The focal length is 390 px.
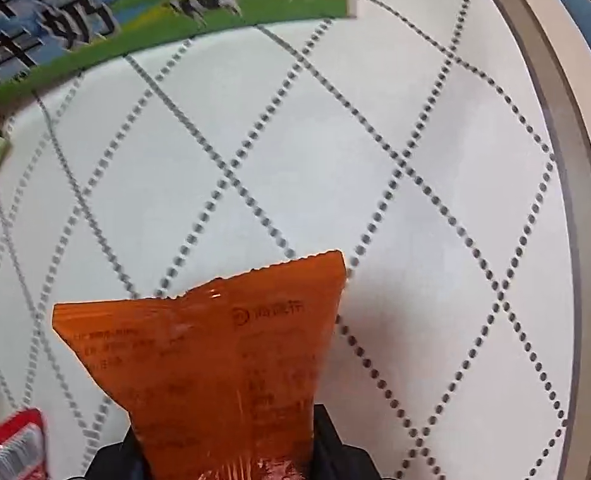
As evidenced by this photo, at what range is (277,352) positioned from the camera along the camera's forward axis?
89 millimetres

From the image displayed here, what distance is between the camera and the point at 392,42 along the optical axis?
170 mm

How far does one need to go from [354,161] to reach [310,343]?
0.296 ft

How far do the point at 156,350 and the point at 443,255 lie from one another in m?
0.11

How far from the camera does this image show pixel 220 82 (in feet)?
0.59

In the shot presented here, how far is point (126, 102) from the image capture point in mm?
187

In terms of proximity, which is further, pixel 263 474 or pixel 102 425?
pixel 102 425

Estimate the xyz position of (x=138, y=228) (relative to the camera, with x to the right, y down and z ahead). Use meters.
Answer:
(-0.070, -0.007, 0.165)

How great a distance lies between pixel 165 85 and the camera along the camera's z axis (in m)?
0.18

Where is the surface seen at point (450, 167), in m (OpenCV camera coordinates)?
(0.064, -0.032, 0.151)

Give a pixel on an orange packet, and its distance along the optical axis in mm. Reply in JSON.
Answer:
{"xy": [215, 384], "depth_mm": 87}

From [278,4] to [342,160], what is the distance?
96 millimetres

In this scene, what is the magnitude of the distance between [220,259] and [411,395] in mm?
91

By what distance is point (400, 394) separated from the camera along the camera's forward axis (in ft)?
0.43

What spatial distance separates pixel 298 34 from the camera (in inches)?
7.09

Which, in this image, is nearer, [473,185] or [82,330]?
[82,330]

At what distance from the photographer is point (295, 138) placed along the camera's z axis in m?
0.16
